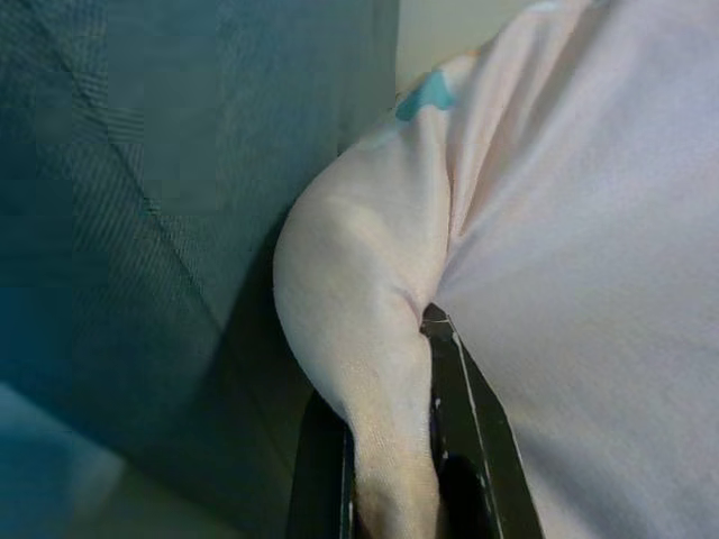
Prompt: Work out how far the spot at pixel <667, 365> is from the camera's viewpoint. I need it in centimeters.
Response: About 9.6cm.

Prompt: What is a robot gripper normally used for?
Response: Grasping and holding things.

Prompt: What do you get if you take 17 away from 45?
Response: 28

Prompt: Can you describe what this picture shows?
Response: A black gripper is pinching a fold of pale pinkish-white fabric, with a dark blue-green textured surface to the left.

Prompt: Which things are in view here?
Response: There is a pale fabric with a small turquoise patch, a pair of black gripper jaws and a blue-green textured surface.

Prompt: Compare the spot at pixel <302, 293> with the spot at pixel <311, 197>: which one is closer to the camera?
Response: The spot at pixel <302, 293>.

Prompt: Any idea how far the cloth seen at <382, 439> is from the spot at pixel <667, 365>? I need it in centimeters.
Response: About 6.8cm.

